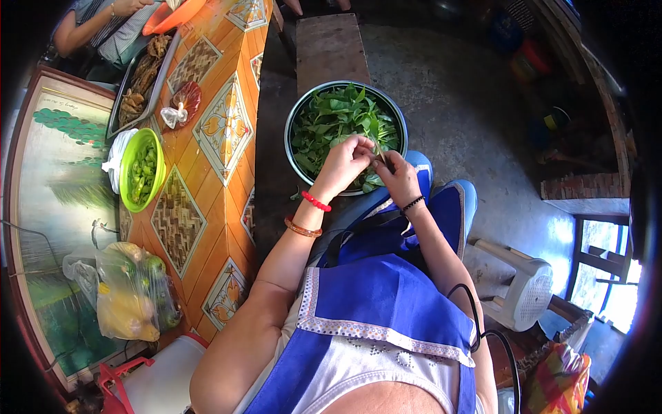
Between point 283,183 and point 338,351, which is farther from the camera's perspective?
point 283,183

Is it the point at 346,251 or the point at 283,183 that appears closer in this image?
the point at 346,251

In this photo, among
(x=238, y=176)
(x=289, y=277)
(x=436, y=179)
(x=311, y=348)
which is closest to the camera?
(x=311, y=348)

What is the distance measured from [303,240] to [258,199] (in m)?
0.79

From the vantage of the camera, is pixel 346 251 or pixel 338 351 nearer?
pixel 338 351

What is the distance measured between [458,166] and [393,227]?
2.580 ft

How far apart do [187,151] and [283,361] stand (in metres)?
0.40

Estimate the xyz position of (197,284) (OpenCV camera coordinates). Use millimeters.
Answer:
(-255, 147, 352)

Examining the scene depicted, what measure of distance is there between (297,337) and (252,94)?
0.46m

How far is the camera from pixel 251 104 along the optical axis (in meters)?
0.40

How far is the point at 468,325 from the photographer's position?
0.20 m

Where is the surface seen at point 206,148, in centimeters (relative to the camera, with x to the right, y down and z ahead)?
(-21.8, -11.6, 33.8)

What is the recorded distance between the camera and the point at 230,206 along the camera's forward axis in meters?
0.35

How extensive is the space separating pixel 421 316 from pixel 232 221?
1.097 feet

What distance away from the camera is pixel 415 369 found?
0.15 metres

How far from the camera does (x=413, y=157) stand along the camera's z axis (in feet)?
1.63

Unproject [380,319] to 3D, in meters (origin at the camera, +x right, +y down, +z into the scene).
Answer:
(0.054, 0.101, 0.177)

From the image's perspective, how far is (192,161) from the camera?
0.34m

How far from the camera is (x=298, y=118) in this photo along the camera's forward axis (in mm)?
507

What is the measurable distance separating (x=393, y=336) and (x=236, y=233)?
316 mm

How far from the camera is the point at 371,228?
434 mm

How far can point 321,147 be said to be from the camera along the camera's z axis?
1.550ft

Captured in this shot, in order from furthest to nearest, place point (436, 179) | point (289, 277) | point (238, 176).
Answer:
1. point (436, 179)
2. point (238, 176)
3. point (289, 277)
